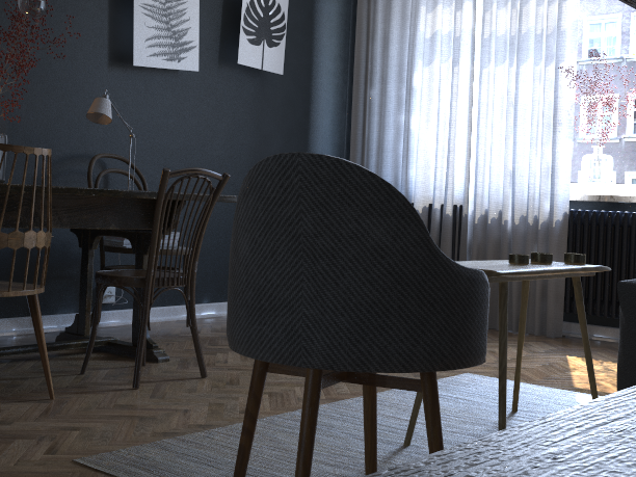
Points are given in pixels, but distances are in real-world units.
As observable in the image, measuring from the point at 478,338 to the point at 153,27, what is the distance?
3501 mm

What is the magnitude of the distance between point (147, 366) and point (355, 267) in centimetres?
216

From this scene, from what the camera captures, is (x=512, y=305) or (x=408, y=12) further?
(x=408, y=12)

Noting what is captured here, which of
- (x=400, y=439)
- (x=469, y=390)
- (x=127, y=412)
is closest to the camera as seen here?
(x=400, y=439)

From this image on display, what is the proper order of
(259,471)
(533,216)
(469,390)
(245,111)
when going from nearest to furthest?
(259,471) < (469,390) < (533,216) < (245,111)

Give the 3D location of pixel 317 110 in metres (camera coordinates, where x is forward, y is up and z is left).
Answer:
(6.26, 0.87, 0.00)

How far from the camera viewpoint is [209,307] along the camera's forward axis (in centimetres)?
557

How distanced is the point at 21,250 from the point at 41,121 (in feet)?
2.14

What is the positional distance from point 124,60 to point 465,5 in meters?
2.15

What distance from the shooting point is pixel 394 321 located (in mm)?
1945

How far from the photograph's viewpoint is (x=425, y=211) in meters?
5.88

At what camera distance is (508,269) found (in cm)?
257

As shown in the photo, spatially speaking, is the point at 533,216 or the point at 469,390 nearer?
the point at 469,390

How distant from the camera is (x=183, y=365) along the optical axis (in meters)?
3.94

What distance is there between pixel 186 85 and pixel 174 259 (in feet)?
3.31

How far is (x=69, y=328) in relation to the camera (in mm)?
4392

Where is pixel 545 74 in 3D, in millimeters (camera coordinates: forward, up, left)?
(5258, 953, -1318)

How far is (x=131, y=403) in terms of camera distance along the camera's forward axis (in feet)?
10.4

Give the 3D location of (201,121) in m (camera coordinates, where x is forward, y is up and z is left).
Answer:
(5.46, 0.70, 0.69)

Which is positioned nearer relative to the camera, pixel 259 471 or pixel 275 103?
pixel 259 471

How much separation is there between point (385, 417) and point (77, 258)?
7.74 ft

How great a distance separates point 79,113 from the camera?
4.82 metres

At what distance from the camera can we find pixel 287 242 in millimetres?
1967
